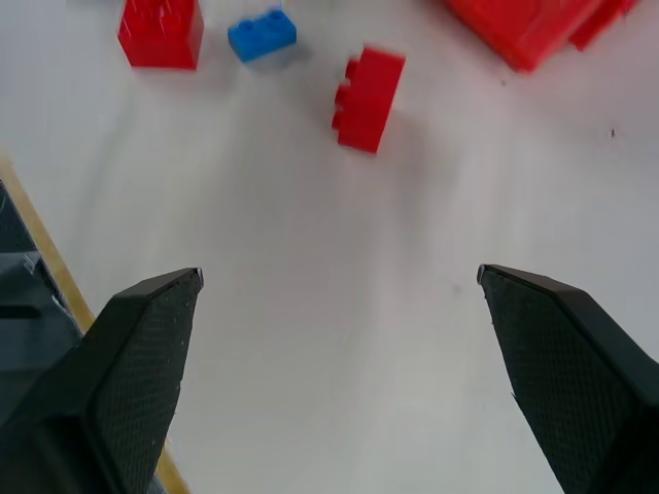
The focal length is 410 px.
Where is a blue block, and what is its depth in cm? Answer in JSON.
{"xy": [264, 35], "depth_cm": 21.6}
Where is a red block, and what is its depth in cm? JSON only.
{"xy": [161, 31], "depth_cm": 19.9}
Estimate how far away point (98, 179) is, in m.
0.197
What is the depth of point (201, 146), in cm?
20.4
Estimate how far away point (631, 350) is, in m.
0.064
